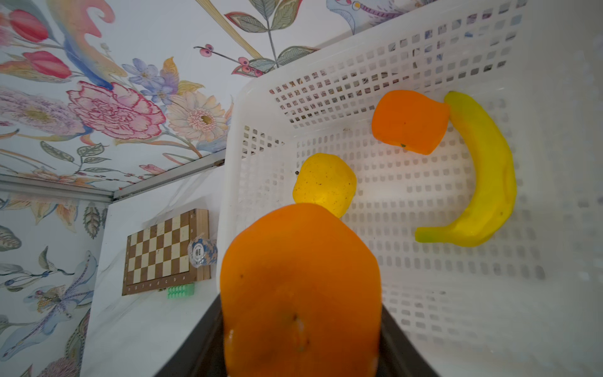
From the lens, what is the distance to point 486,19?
0.184 metres

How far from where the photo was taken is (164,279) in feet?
1.301

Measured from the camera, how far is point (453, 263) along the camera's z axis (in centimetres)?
21.7

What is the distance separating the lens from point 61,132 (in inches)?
15.01

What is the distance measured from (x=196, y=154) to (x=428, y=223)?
18.14 inches

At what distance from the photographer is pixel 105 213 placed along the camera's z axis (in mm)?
675

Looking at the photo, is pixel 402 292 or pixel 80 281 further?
pixel 80 281

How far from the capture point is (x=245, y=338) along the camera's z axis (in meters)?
0.067

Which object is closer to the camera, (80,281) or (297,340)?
(297,340)

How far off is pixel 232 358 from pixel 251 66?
29.6 centimetres

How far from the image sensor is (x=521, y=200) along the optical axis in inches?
7.88

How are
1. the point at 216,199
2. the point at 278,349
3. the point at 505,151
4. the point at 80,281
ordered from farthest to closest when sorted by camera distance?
the point at 80,281 → the point at 216,199 → the point at 505,151 → the point at 278,349

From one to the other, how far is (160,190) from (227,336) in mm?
548

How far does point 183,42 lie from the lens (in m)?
0.248

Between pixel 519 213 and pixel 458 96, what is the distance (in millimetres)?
124

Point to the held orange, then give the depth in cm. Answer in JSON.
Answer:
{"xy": [300, 287], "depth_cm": 7.1}

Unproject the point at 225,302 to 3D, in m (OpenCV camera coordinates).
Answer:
(-0.024, 0.039, 0.073)

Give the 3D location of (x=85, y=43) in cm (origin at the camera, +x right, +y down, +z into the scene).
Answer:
(-23.7, -14.5, 23.8)
